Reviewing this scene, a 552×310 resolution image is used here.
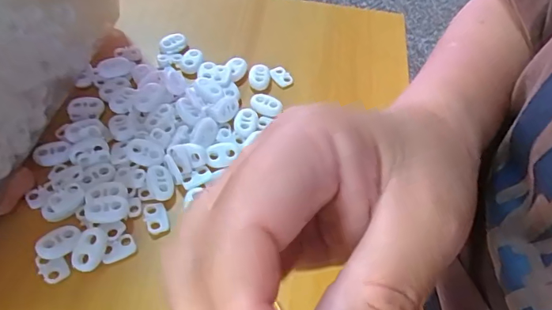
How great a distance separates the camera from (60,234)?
23.1 centimetres

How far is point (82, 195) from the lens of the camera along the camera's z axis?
0.246 meters

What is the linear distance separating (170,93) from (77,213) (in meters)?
0.096

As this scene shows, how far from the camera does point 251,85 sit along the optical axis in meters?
0.314

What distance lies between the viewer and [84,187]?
250mm

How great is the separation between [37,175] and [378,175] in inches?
8.49

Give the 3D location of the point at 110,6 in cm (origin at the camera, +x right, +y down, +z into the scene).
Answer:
(-12.3, -11.0, 32.6)

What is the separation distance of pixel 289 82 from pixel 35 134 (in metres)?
0.168

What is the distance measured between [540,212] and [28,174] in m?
0.259

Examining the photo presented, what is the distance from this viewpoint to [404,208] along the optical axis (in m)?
0.117

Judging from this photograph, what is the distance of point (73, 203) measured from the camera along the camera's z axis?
24.4cm

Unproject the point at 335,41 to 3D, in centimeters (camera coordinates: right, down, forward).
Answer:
(4.8, -9.1, 35.2)

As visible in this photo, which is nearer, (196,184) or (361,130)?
(361,130)

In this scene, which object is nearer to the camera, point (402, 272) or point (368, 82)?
point (402, 272)

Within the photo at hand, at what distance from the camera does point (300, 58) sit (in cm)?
33.4

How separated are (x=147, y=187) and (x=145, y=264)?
0.046 meters

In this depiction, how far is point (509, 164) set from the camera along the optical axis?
19.2cm

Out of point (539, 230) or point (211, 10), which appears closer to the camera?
point (539, 230)

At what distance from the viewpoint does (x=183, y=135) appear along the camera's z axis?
274mm

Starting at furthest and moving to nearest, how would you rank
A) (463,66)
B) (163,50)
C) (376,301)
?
1. (163,50)
2. (463,66)
3. (376,301)

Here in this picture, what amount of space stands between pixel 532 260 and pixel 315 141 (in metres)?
0.111

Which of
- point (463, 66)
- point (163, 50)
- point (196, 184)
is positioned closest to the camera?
point (463, 66)

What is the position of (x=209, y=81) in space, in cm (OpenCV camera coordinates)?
(-4.5, -5.0, 29.8)
